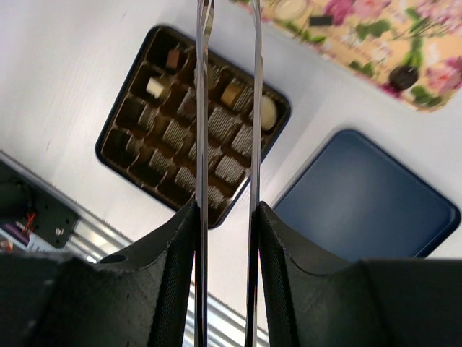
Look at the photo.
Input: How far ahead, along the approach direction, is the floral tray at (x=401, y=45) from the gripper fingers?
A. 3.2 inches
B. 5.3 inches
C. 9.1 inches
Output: C
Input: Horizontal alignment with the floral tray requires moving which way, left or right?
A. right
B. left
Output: A
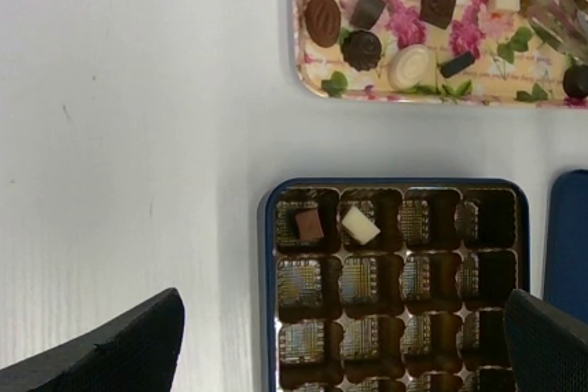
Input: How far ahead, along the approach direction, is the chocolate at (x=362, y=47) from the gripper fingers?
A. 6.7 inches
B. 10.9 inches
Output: B
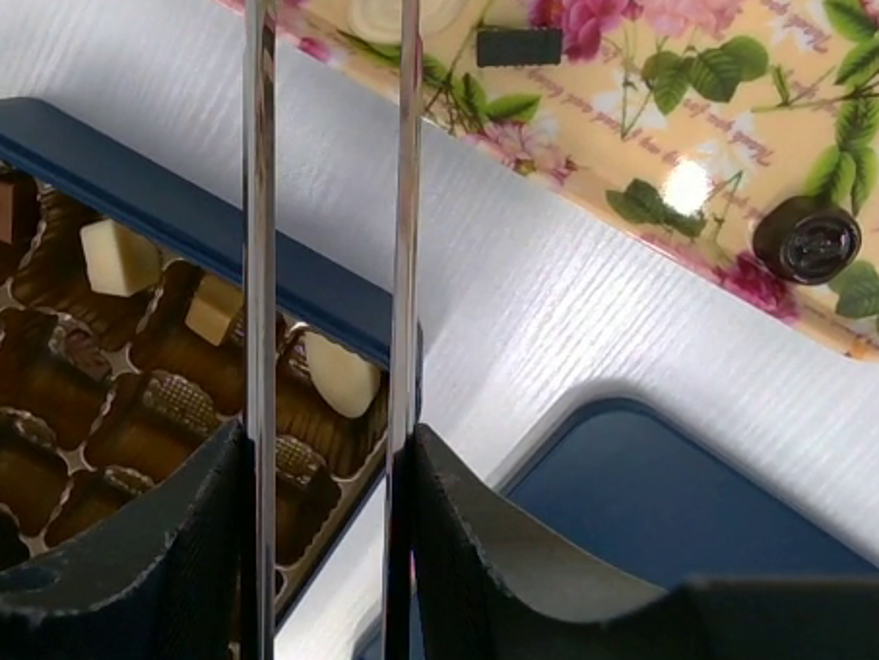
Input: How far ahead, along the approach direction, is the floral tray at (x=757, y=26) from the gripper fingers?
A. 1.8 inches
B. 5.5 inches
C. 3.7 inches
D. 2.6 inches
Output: B
